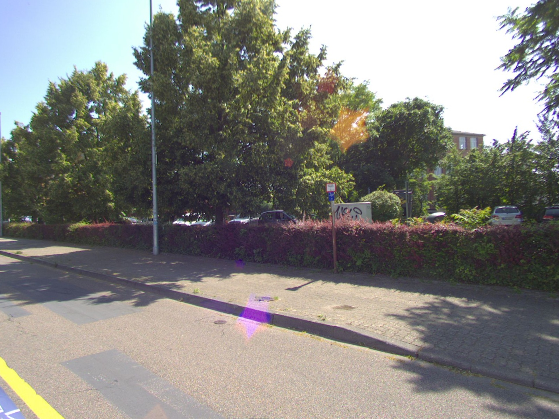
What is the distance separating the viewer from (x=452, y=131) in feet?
75.2

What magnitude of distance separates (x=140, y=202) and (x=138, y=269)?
16.6 feet

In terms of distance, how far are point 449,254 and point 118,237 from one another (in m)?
12.9

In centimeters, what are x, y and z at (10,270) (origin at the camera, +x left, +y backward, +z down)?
(841, -1046, 186)

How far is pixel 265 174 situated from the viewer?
11.0 meters

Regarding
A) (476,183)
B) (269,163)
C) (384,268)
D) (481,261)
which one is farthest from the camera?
(476,183)

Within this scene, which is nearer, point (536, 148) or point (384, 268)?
point (384, 268)

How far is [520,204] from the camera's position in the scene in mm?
27029

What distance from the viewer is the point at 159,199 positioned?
13.1 meters

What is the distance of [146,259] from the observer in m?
11.3

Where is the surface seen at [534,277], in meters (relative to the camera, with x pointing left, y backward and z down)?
(-4.21, -6.03, 1.10)

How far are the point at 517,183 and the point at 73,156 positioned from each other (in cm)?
3174

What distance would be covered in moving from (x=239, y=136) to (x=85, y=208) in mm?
14019

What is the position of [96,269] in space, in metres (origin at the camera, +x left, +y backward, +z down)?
(5.19, -9.63, 1.67)

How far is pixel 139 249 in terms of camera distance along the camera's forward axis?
525 inches

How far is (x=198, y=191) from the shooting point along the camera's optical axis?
1170cm

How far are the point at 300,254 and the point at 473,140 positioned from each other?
6014cm

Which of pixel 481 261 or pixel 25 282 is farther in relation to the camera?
pixel 25 282

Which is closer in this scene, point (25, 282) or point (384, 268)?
point (384, 268)

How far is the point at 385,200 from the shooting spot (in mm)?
13784

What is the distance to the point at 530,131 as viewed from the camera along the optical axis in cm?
2675

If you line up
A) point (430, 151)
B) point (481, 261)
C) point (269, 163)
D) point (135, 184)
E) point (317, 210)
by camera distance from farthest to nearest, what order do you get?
point (430, 151), point (135, 184), point (317, 210), point (269, 163), point (481, 261)

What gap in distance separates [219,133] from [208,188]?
1792 millimetres
